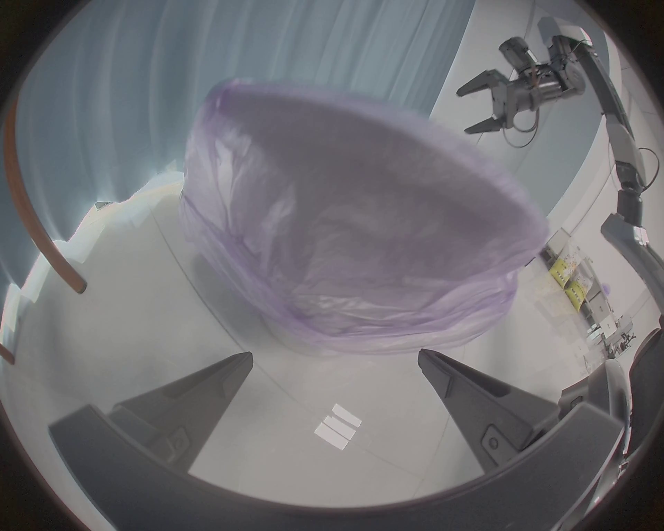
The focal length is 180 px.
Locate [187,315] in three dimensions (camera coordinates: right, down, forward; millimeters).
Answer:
(-198, 68, 202)

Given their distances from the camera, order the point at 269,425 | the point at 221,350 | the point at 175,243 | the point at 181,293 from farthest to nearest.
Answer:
the point at 175,243 → the point at 181,293 → the point at 221,350 → the point at 269,425

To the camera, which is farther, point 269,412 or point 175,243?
point 175,243

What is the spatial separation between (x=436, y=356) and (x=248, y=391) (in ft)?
0.665

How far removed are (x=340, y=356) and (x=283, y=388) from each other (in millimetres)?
87

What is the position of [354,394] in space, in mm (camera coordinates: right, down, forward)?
(29, 165, 200)

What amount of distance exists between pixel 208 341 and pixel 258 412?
4.21 inches

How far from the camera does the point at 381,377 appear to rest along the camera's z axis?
22.2cm

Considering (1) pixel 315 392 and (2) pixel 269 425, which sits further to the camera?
(1) pixel 315 392

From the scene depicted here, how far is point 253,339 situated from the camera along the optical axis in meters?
0.213

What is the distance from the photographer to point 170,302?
0.665ft

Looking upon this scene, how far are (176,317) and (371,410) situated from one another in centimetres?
28.9

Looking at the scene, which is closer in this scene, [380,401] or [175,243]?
[380,401]

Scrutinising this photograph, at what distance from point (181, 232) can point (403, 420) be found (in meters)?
0.490

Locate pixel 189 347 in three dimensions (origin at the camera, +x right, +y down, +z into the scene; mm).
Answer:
(-180, 103, 177)

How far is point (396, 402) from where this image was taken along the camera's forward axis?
201mm

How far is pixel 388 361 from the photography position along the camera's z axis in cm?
24.0

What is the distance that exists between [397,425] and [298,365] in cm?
15.7

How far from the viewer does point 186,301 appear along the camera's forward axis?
0.213 metres

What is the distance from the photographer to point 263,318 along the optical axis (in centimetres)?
23.5

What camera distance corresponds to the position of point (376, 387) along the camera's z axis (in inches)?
8.30

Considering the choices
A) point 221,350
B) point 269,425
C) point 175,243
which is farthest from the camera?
point 175,243

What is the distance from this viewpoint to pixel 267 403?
16.8 centimetres
